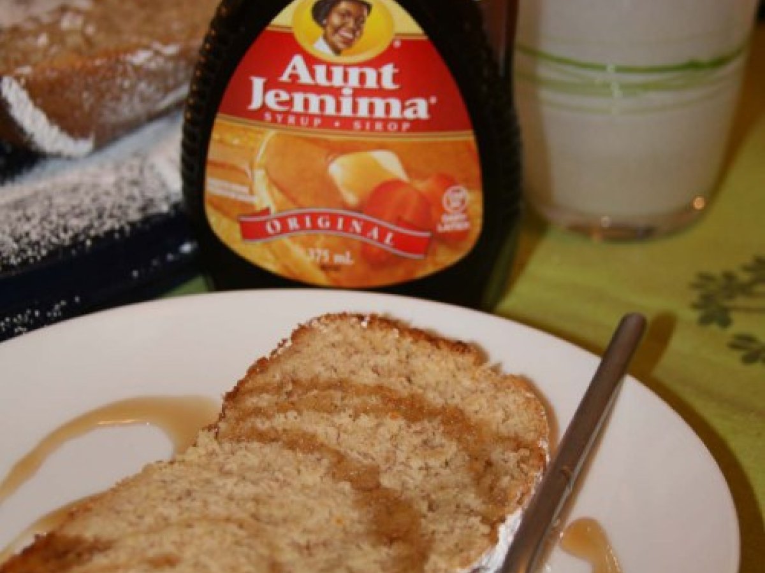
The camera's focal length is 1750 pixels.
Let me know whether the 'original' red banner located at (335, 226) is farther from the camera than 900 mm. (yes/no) no
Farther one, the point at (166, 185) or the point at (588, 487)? point at (166, 185)
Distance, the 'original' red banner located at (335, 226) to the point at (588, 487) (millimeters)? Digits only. 110
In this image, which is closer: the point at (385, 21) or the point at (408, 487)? point at (408, 487)
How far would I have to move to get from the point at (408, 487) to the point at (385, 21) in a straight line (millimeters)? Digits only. 126
